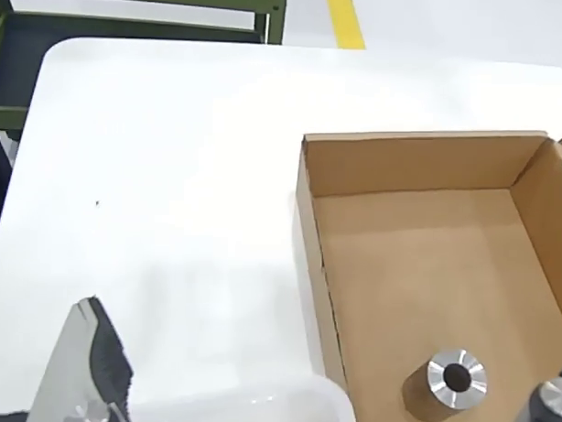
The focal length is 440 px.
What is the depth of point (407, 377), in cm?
30.9
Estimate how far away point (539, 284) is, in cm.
36.5
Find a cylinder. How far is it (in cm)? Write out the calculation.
Pixel: (443, 387)
Endpoints: (431, 357), (456, 413)
Size in the image = √((456 - 431)² + (413 - 357)²) = 61 px
Actual size ≈ 3.5 cm
Depth = focal length × actual size / size in the image = 440 × 3.5 / 61 = 25.2 cm
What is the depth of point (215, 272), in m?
0.330
